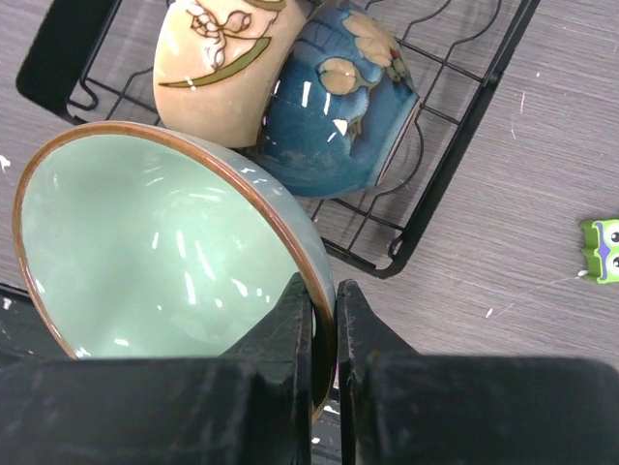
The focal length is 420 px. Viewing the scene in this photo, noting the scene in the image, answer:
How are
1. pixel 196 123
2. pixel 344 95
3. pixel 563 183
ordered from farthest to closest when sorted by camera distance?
pixel 563 183
pixel 196 123
pixel 344 95

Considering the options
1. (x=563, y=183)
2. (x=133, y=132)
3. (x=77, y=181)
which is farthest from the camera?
(x=563, y=183)

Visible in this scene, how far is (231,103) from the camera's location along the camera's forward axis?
0.782 feet

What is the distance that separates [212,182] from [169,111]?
0.124 m

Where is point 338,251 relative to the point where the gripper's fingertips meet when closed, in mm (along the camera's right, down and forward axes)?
(16, -6, 169)

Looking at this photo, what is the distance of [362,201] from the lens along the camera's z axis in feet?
1.103

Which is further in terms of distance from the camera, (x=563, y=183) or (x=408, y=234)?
(x=563, y=183)

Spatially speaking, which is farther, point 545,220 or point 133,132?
point 545,220

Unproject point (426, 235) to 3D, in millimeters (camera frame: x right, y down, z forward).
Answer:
(94, 3, 332)

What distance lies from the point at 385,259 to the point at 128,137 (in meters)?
0.248

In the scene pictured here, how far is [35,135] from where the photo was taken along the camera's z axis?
364mm

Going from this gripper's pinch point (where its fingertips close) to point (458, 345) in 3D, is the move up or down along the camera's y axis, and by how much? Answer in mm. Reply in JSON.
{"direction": "down", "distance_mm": 71}

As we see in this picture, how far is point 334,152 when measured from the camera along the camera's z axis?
22.3 cm

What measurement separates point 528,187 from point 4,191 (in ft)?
1.426

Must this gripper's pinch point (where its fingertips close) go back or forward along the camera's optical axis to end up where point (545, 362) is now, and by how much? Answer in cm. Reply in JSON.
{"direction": "back", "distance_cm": 11.6}

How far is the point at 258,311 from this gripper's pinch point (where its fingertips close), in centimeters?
3.0

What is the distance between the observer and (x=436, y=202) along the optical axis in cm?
26.8

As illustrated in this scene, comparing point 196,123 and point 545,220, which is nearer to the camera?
point 196,123

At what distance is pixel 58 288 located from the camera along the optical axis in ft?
0.526

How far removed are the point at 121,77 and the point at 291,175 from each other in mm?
211

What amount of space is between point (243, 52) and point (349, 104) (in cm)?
6.5

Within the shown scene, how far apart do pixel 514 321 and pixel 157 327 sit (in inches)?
10.82

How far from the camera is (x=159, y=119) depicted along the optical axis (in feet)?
1.146

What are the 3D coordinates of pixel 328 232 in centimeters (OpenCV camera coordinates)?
(1.6, 0.0, 34.0)

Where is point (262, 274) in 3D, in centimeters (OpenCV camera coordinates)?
(-1.7, 1.6, 15.7)

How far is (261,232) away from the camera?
0.151 metres

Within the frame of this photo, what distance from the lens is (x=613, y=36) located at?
0.314 metres
